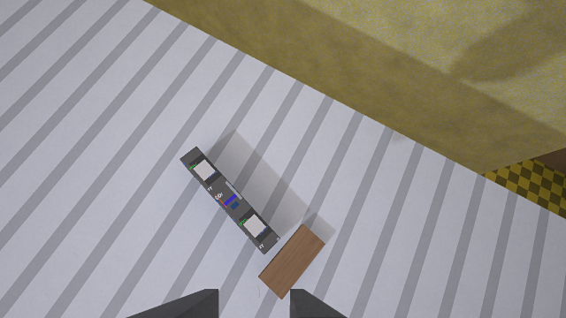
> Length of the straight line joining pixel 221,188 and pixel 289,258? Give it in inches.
3.4
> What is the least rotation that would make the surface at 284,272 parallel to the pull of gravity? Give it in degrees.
90
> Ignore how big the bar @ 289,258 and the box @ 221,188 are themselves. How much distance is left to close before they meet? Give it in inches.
0.3
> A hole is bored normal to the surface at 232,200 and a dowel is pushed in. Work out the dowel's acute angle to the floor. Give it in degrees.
90
